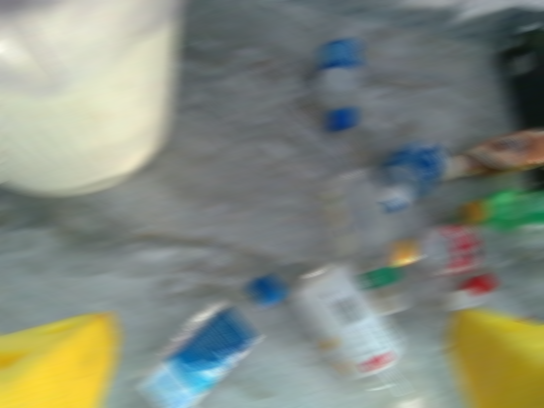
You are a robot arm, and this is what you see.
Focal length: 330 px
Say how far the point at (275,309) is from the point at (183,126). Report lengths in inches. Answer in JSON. {"answer_in": 9.5}
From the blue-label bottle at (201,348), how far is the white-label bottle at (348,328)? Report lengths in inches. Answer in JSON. {"answer_in": 5.4}
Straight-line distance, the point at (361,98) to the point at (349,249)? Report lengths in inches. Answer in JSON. {"answer_in": 9.6}
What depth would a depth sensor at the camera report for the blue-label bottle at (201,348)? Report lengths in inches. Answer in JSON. {"answer_in": 11.3}
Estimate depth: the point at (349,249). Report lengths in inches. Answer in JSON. {"answer_in": 14.6}
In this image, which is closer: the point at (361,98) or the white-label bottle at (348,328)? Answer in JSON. {"answer": "white-label bottle at (348,328)"}
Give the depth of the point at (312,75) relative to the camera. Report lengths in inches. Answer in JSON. {"answer_in": 19.0}
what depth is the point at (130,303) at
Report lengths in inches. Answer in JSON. {"answer_in": 13.2}
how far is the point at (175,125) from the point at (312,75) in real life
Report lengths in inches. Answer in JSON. {"answer_in": 8.3}
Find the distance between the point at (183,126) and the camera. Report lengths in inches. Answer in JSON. {"answer_in": 16.0}
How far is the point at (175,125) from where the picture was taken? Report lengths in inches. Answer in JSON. {"answer_in": 15.9}
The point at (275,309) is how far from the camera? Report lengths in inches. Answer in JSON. {"answer_in": 14.5}
